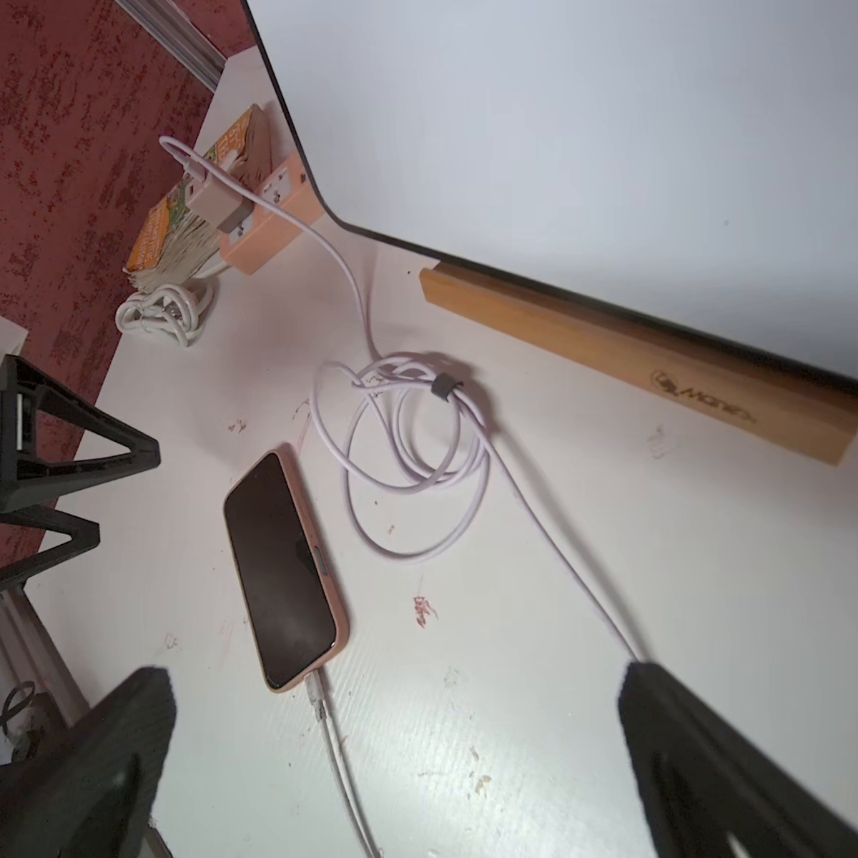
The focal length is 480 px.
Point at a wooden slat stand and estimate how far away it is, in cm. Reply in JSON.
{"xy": [786, 409], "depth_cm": 15.7}
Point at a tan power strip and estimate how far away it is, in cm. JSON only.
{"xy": [262, 234], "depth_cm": 44.8}
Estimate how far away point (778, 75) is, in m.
0.121
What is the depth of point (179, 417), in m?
0.494
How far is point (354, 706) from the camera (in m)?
0.291
